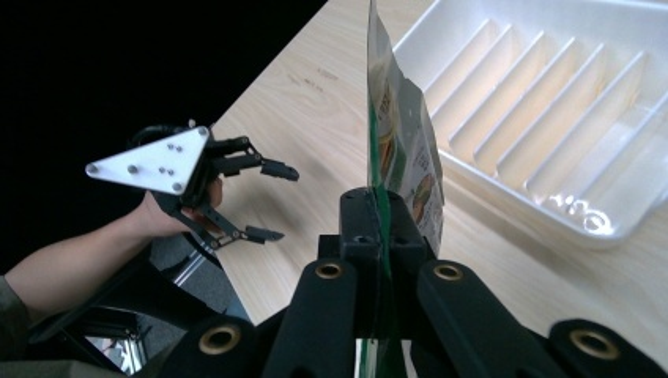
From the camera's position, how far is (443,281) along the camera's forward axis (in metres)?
0.066

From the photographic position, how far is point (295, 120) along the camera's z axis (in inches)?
19.46

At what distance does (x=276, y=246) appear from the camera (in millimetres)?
411

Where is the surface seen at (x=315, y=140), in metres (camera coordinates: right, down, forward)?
(-0.023, -0.064, 0.456)

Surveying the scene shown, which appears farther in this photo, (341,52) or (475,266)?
(341,52)

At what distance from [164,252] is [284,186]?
4.471ft

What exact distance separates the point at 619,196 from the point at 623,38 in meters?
0.115

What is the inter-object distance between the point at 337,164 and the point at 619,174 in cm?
26.8

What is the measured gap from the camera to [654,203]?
247mm

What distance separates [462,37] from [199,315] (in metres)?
0.581

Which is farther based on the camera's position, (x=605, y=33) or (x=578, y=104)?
(x=578, y=104)

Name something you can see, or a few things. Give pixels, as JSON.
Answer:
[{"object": "tray", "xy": [552, 101]}, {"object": "pouch", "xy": [402, 148]}]

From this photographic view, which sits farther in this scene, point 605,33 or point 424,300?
point 605,33

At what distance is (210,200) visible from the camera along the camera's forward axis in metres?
0.352

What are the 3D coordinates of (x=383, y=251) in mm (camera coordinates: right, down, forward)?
(12, 14, 79)

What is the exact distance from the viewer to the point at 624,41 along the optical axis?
24.6cm

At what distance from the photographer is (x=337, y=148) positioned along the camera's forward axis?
1.414 ft

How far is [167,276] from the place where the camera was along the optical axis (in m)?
1.493
